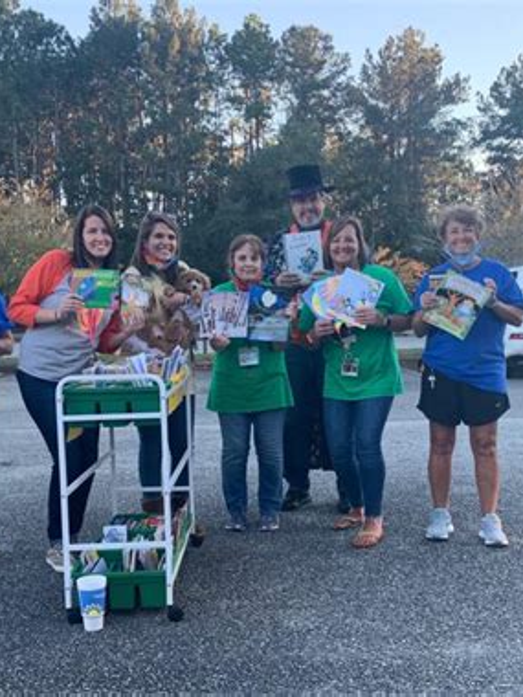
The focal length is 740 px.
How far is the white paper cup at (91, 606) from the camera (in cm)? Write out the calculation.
Edges: (92, 574), (92, 632)
Physical size ≈ 26.7 cm
Apparent size = 632 − 574 = 58 px
Distance from the camera = focal length × physical size ÷ apparent size = 740 × 26.7 ÷ 58 = 340.7 cm
